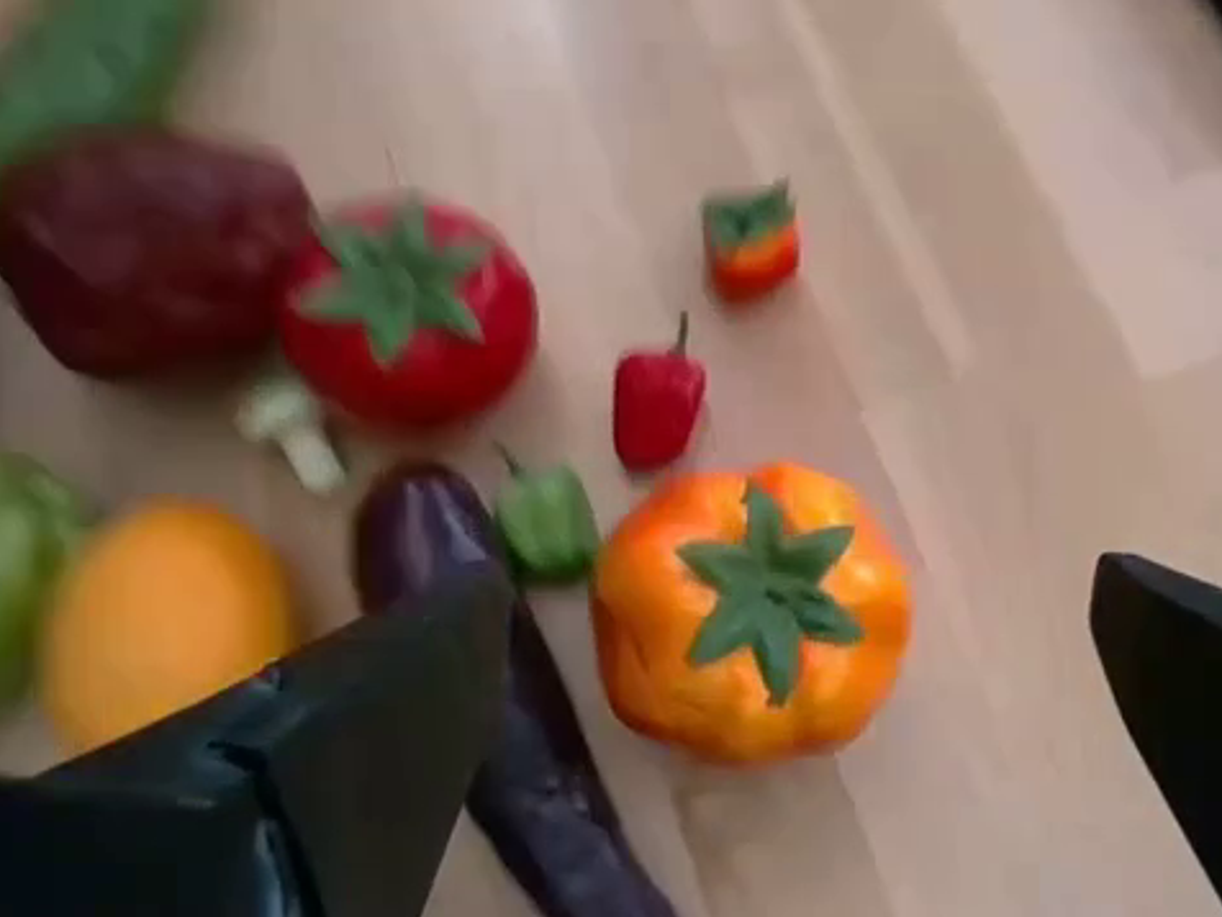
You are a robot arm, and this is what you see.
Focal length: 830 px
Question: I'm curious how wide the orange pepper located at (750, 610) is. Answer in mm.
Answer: It's about 77 millimeters across.

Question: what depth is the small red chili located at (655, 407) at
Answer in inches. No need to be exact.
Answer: Somewhere near 10 inches.

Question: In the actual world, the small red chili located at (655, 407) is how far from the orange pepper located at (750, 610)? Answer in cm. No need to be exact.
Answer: About 8 centimeters apart.

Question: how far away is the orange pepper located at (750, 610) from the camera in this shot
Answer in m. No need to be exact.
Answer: Approximately 0.19 meters.

